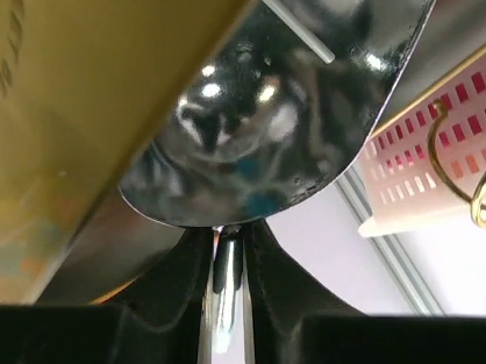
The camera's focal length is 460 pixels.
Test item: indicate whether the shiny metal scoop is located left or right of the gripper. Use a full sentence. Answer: To center on the shiny metal scoop, the arm must translate right.
